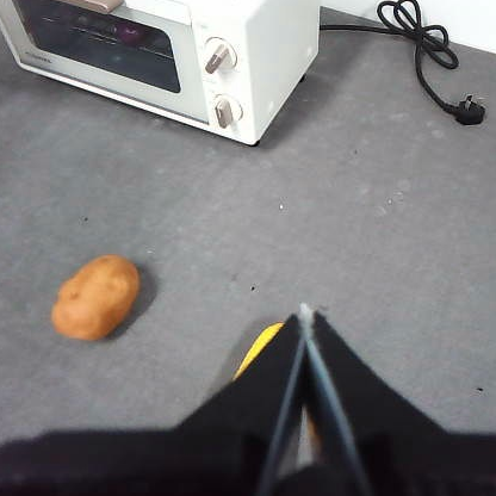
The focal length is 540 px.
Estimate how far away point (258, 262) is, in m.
0.60
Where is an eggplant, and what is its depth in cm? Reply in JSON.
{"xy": [130, 30], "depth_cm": 59.8}
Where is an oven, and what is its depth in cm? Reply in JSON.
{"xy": [262, 11], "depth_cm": 55.2}
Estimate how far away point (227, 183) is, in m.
0.66
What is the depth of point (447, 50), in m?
0.82
